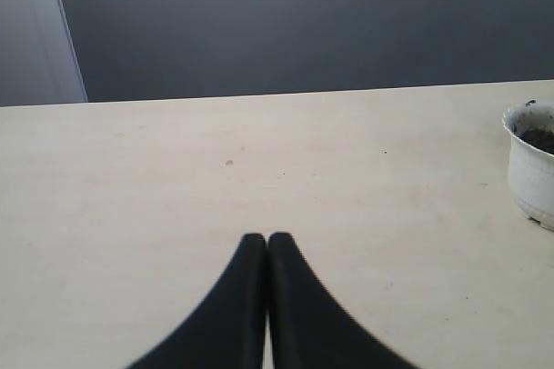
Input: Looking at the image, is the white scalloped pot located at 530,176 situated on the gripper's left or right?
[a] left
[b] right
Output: [b]
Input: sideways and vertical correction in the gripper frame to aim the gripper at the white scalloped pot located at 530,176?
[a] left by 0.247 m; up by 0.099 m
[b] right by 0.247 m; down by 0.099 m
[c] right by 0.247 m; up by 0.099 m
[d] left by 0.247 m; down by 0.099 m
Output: [b]
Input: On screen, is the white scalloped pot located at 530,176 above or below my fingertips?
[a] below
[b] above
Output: [b]
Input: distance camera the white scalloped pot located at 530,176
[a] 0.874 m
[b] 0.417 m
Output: [b]
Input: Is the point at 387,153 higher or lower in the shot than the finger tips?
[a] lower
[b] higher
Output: [b]
